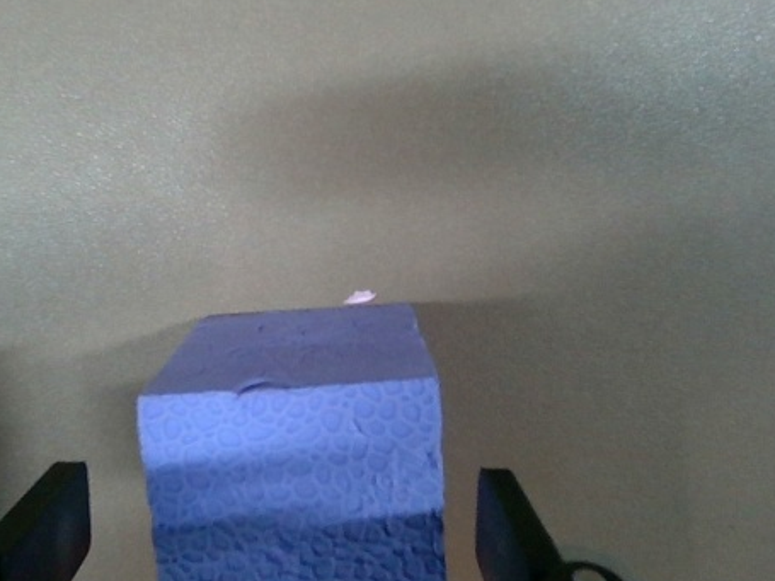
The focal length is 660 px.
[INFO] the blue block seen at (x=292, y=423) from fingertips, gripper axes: Right: 0.2 in, up: 1.3 in, back: 1.4 in.
